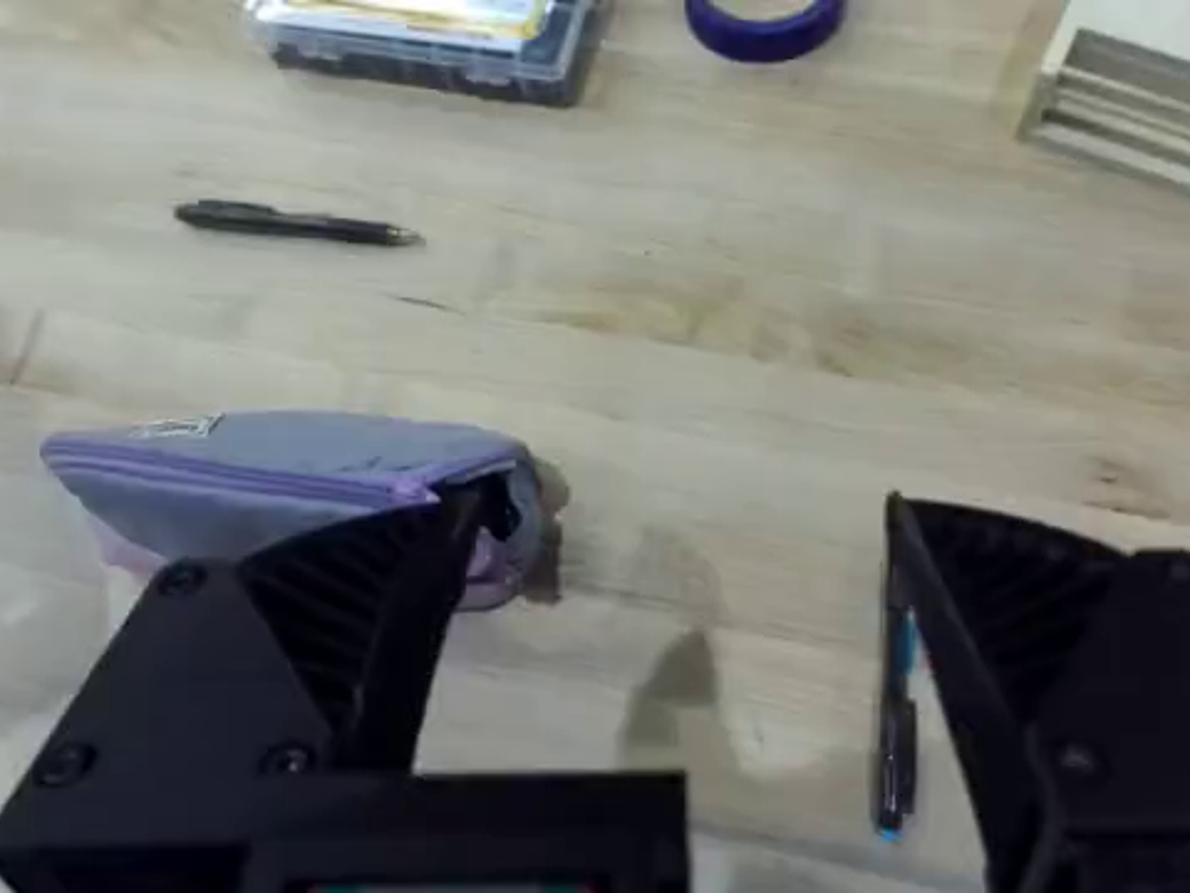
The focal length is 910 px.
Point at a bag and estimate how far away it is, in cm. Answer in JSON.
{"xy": [266, 472], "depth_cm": 37.3}
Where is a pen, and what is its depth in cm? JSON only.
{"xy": [893, 720], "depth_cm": 39.8}
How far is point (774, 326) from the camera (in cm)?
47.4
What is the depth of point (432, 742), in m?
0.42
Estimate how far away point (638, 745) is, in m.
0.41
